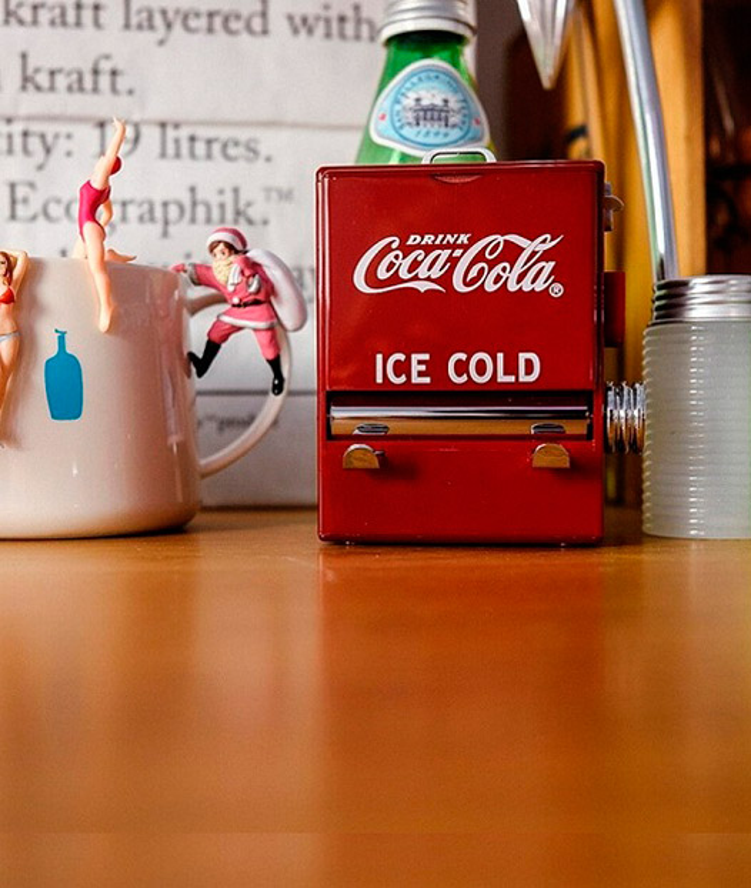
The distance from the vending machine shaped dispenser at [464, 353] to the mug handle at [260, 416] is 104mm.
The distance of the small santa figurine at [244, 297] from the surface at [489, 182] is about 100mm.
Of the mug handle and the surface at [393, 421], the camera is closer to the surface at [393, 421].
